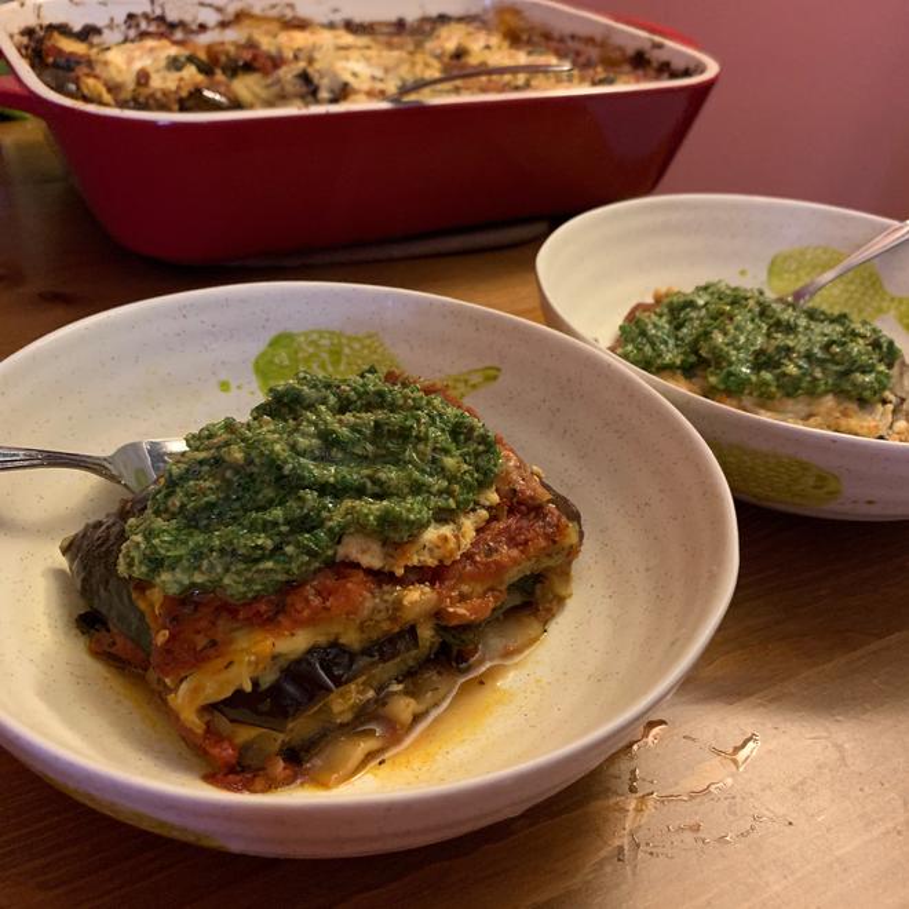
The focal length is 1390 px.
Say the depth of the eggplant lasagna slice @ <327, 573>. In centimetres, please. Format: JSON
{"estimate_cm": 31}
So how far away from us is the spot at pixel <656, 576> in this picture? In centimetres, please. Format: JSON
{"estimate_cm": 34}
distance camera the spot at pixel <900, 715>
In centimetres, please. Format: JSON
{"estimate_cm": 34}
